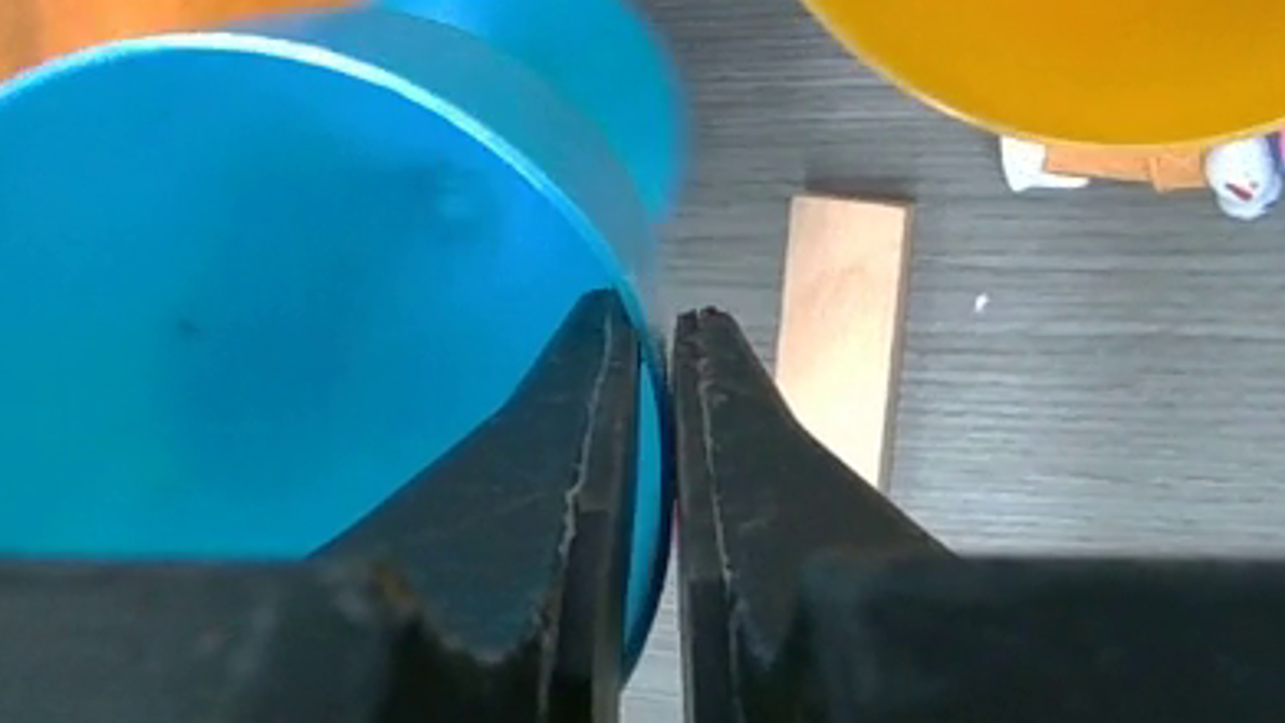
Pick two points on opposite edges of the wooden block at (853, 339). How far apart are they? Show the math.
Actual span ≈ 2.5 cm
Edges: (781, 333), (898, 344)
Span in pixels = √((898 - 781)² + (344 - 333)²) = 118 px
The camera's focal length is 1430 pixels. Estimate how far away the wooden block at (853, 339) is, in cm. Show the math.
Distance from the camera = focal length × actual span / span in pixels = 1430 × 2.5 / 118 = 30.3 cm
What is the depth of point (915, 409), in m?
0.311
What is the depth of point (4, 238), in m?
0.148
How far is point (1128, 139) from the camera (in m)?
0.142
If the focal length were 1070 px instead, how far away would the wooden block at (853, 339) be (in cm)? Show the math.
Distance from the camera = focal length × actual span / span in pixels = 1070 × 2.5 / 118 = 22.7 cm
